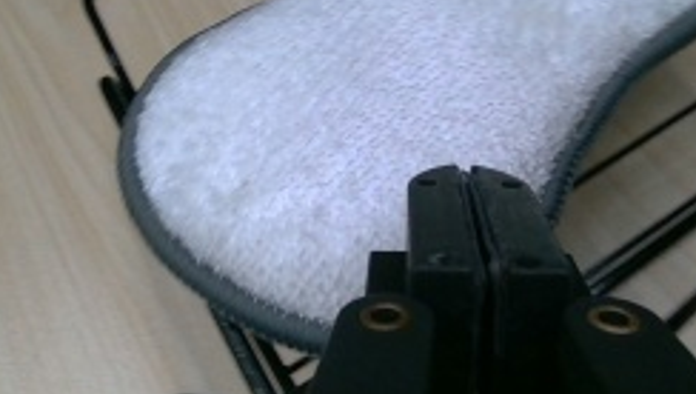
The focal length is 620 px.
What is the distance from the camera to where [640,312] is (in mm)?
68

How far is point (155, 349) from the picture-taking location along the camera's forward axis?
170mm

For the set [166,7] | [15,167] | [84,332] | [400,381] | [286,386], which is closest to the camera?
[400,381]

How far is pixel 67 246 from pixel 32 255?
10mm

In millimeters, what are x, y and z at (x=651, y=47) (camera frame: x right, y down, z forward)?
(72, -36, 140)

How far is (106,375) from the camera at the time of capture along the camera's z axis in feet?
0.553

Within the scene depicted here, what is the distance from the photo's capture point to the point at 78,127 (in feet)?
0.694

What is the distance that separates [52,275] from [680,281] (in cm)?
17.3

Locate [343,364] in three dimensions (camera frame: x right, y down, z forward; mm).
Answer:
(0, 17, 63)

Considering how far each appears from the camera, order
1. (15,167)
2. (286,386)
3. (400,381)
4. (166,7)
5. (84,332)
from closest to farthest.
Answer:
(400,381)
(286,386)
(84,332)
(15,167)
(166,7)

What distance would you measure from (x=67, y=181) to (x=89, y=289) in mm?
40

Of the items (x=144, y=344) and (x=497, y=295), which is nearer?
(x=497, y=295)

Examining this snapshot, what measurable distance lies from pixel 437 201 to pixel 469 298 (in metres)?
0.020

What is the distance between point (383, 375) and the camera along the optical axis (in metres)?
0.061

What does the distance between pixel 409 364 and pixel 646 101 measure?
0.508 feet

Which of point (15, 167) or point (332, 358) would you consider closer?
point (332, 358)

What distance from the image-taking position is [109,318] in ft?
0.578

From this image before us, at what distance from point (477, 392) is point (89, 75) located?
19.0 centimetres

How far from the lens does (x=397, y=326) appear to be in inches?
2.69

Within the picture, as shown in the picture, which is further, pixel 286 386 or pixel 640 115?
pixel 640 115

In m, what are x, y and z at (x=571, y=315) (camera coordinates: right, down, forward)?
(0.025, 0.013, 0.068)

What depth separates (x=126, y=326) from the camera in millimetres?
174

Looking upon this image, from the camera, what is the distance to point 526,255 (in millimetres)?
76
